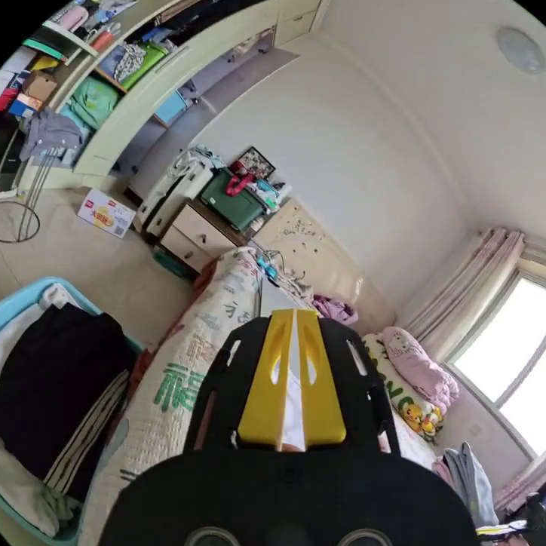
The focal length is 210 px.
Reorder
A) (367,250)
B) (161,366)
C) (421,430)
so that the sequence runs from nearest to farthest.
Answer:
(161,366), (421,430), (367,250)

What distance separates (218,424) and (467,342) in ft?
9.327

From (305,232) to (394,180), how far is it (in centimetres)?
128.6

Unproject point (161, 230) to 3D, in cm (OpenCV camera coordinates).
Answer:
(-96.4, -38.7, 169.8)

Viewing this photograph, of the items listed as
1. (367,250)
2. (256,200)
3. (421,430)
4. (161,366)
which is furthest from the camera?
(367,250)

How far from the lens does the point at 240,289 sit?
3.150 ft

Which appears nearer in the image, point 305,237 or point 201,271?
point 201,271

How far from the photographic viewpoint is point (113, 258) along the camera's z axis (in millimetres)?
1228

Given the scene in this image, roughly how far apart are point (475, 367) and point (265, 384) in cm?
272.4

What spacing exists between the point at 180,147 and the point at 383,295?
2929mm

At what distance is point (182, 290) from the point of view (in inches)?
60.89

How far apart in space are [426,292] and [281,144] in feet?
8.303

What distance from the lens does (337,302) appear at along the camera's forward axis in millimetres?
2209

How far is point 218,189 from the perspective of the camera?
1795 mm

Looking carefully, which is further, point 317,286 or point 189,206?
point 317,286

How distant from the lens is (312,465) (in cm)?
3.9

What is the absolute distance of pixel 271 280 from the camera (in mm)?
1513

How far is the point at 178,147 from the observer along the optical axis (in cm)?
188.1

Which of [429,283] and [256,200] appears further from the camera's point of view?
[429,283]

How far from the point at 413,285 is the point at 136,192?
3.602 metres

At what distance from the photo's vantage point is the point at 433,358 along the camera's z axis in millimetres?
1698

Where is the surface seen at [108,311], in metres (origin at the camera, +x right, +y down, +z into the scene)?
(-0.856, 0.160, 0.906)

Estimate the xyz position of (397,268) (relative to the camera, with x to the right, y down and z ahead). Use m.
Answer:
(1.581, -0.105, 2.428)
